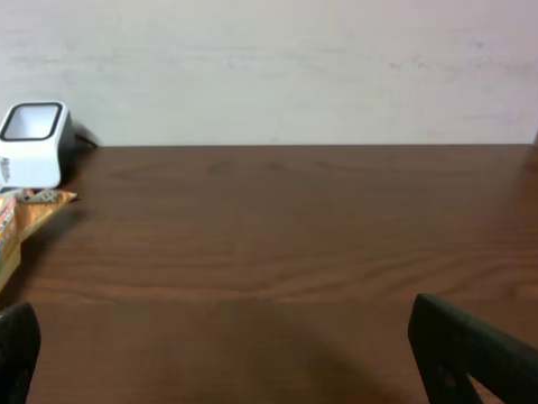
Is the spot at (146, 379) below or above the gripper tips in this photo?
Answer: The spot at (146, 379) appears below the gripper tips in the photo.
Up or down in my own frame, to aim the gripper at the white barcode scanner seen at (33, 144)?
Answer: Move the gripper down.
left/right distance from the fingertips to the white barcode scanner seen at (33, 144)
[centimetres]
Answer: It comes to 23.7 cm left.
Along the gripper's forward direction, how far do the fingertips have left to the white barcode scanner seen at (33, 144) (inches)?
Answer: I'd say 14.8 in.
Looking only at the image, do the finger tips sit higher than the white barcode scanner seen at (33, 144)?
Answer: No.
